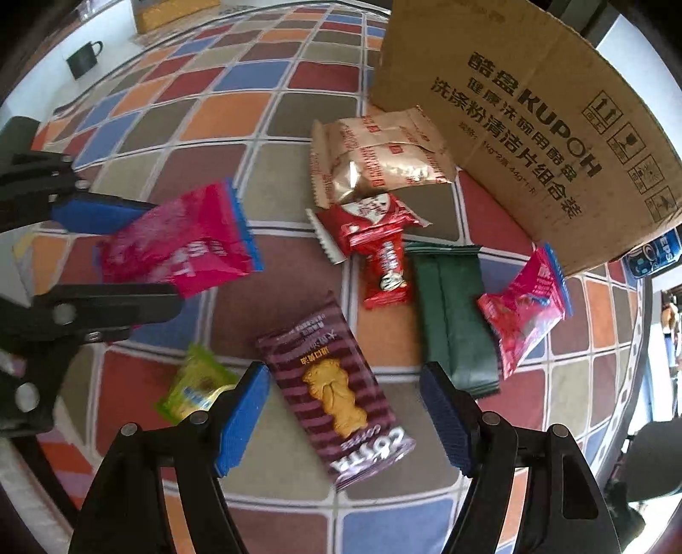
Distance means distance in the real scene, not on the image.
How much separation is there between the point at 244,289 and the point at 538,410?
0.677ft

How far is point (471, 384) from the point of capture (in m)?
0.12

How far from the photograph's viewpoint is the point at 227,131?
0.523 ft

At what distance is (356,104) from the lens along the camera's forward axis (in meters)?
0.18

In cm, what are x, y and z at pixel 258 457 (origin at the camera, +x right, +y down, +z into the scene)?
(-4.3, 8.2, 10.8)

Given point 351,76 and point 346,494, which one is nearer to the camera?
point 346,494

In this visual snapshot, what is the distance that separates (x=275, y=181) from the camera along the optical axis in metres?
0.15

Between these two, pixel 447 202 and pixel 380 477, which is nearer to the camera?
pixel 380 477

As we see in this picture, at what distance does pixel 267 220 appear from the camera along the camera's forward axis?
143 mm

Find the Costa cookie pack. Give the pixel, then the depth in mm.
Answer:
[330,394], 113 mm

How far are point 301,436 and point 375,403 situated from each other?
0.04m

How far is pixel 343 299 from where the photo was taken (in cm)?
13.6

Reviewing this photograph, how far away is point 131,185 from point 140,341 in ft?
0.40

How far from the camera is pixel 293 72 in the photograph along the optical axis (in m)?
0.19

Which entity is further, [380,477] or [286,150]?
[286,150]

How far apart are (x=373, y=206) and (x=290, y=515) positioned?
0.562 feet

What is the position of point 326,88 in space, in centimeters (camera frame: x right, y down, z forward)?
(-1.7, -19.0, 18.8)

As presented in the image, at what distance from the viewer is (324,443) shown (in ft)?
0.36
